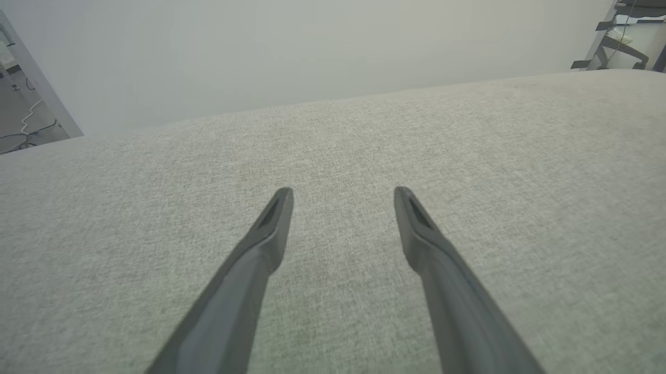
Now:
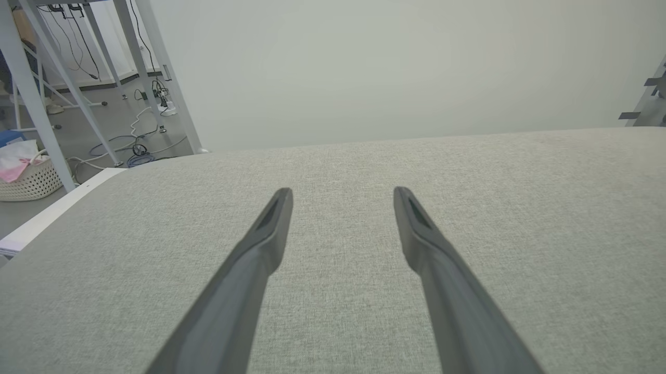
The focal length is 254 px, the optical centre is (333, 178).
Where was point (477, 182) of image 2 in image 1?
[450, 142]
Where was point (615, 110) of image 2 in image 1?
[566, 59]
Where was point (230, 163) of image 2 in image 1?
[71, 152]
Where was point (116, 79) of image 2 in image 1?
[2, 68]
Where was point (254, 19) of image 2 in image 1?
out of view
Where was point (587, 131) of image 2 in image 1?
[557, 74]
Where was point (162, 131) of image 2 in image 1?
[59, 124]
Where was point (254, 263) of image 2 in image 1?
on the gripper
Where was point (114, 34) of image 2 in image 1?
out of view
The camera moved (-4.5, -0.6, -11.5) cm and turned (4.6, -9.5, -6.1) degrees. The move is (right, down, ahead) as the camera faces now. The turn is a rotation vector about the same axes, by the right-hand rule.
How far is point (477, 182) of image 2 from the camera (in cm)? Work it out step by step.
Match in image 1: (450, 142)
Lens distortion: small
Without the rotation = (450, 142) rotated by (-4.6, 9.5, 6.1) degrees = (507, 176)
Parallax in x = 507 - 477 = 30 px
Pixels from centre = 507 - 333 = 174 px
Depth = (focal length × move right - pixels from centre × move ahead) / parallax = (254 × (-4.5) - 174 × (-11.5)) / 30 = (-1143 - (-2001)) / 30 = 858 / 30 = 28.6 cm
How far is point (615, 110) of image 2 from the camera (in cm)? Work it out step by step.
Match in image 1: (566, 59)
Lens distortion: too large to triangulate
Depth ≈ 65.1 cm
